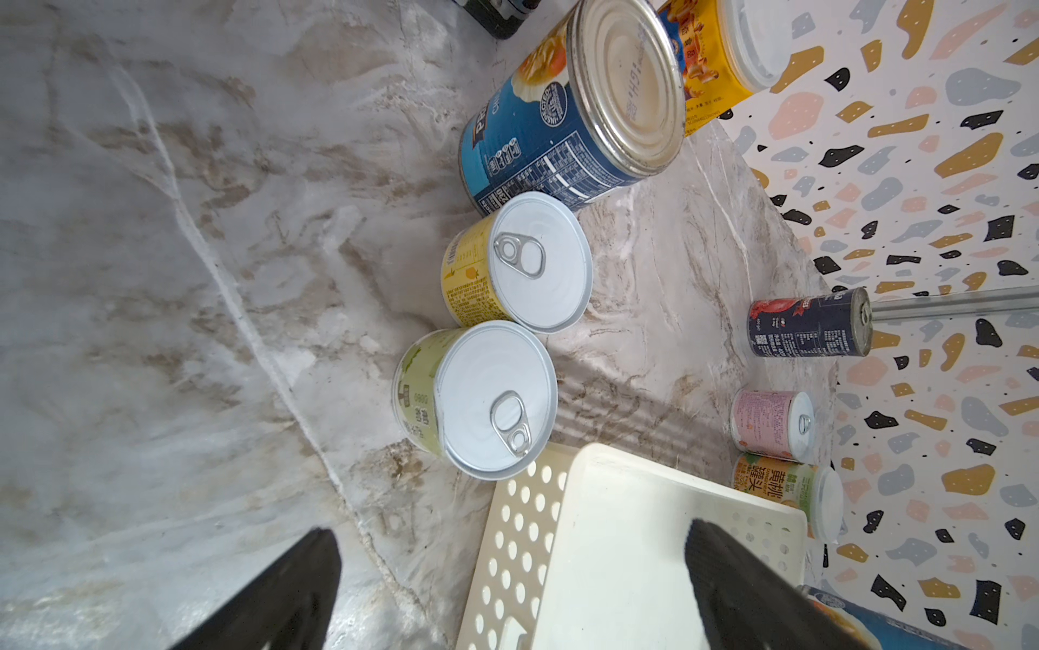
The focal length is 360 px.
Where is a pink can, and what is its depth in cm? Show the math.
Position in the image: (770, 421)
Edge pixels: (730, 424), (814, 427)
Size in pixels = √((814 − 730)² + (427 − 424)²) = 84 px
Actual size ≈ 9.9 cm
Depth = focal length × actual size ÷ size in pixels = 360 × 9.9 ÷ 84 = 42.4 cm
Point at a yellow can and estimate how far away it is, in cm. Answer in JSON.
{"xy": [517, 262], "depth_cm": 19.5}
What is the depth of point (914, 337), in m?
0.69
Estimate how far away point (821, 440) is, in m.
0.64
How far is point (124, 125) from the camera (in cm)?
15.4
